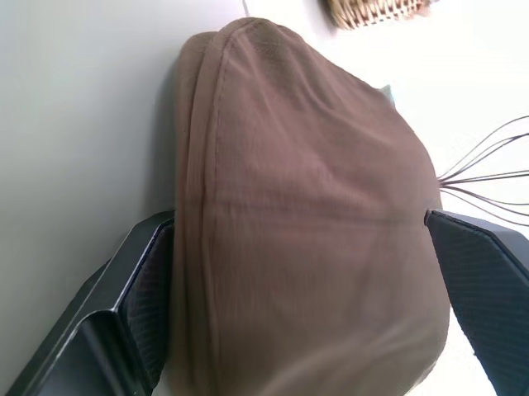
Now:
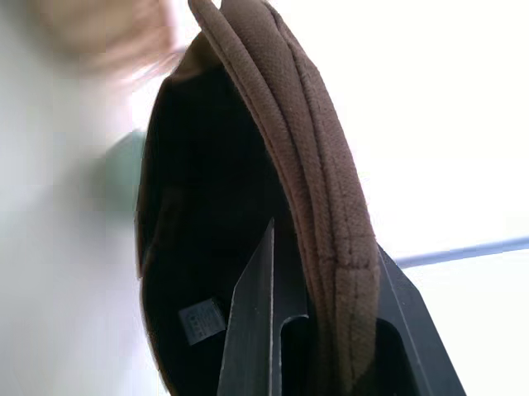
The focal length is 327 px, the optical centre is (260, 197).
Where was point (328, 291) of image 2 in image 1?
on the gripper
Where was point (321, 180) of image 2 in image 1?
moved
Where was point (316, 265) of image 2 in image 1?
on the gripper
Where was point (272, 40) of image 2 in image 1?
moved
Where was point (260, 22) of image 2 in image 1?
moved
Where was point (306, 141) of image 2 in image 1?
moved
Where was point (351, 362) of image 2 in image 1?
on the gripper
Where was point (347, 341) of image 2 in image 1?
on the gripper
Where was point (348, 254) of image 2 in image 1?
on the gripper
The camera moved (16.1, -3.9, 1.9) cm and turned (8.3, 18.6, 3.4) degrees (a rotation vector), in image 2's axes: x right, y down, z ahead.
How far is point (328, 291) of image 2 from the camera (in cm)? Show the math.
In image 1: it moves with the camera, so can't triangulate
Depth by eye ≈ 5.9 cm
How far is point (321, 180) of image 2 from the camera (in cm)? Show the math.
In image 1: it moved, so can't triangulate
Depth by eye ≈ 6.0 cm
